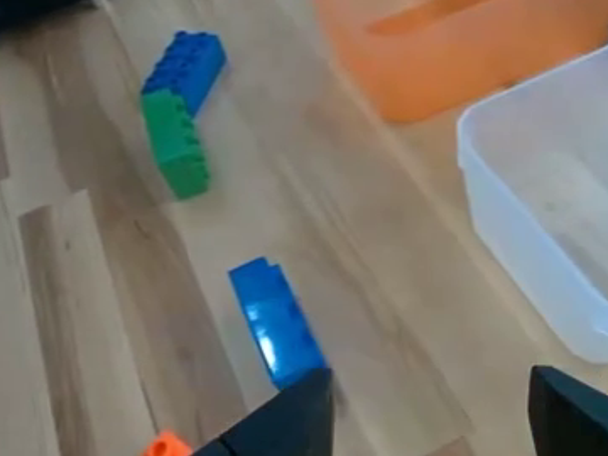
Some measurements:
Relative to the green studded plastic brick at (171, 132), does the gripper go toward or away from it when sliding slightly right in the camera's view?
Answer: away from
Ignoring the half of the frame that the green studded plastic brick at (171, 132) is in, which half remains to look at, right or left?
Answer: right
